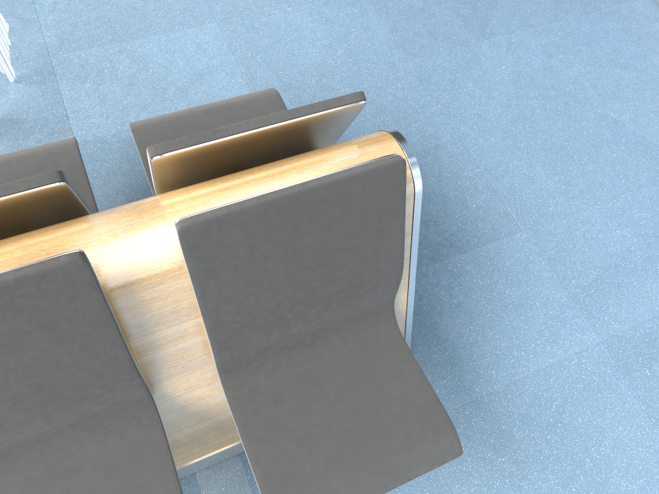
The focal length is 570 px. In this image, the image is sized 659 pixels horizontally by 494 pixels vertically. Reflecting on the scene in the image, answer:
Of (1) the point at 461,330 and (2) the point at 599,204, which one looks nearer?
(1) the point at 461,330

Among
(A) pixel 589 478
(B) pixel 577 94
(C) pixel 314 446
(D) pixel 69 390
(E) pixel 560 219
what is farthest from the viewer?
(B) pixel 577 94

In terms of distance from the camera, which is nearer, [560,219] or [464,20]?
[560,219]

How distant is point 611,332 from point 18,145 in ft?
7.58

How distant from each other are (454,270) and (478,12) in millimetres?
1490

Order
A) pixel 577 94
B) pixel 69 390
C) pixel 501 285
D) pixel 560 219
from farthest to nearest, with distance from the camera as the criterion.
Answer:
pixel 577 94, pixel 560 219, pixel 501 285, pixel 69 390

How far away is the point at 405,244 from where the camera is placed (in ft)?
4.77

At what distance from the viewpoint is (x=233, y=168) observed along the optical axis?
1440 mm

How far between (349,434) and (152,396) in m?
0.48

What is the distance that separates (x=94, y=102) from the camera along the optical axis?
233 cm

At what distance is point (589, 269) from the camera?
85.3 inches

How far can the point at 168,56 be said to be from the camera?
2492mm

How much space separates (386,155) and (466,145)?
119cm

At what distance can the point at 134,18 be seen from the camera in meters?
2.59

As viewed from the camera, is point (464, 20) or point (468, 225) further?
point (464, 20)

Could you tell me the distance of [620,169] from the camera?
7.97 feet

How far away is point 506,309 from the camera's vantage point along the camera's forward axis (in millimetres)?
2048

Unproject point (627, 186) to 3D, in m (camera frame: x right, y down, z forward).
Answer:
(1.25, -0.25, 2.39)

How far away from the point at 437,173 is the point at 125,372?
152 cm

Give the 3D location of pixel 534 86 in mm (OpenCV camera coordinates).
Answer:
(944, -739, 2628)

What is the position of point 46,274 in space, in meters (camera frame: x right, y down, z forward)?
(-0.49, 0.05, 1.00)

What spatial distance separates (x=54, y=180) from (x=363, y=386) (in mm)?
863

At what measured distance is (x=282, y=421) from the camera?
140 cm
